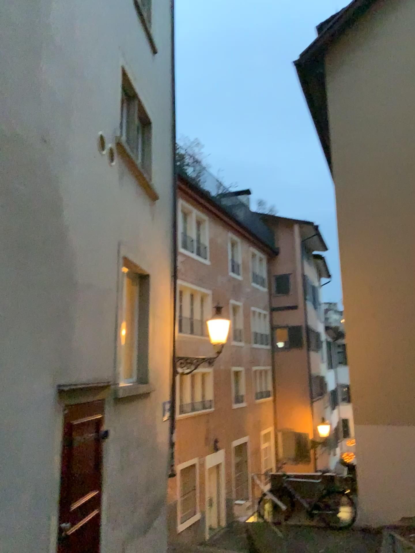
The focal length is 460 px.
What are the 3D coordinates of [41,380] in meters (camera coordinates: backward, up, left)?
(-3.67, -0.87, 1.32)

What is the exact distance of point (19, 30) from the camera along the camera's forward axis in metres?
3.35

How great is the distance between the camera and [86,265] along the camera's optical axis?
4.62 m

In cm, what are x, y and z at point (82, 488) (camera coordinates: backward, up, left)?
(-407, -193, 110)

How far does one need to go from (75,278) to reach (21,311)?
3.33ft

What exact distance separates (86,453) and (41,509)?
25.9 inches

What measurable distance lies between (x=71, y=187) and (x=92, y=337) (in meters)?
1.51

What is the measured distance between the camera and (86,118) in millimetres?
4785

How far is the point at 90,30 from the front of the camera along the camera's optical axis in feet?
15.8

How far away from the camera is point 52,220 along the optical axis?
155 inches

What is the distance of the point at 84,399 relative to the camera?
14.1 ft

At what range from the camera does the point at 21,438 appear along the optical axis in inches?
131

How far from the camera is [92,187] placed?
485 cm

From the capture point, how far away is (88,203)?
15.4 ft

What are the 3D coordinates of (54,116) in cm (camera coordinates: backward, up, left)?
(-400, 134, 133)
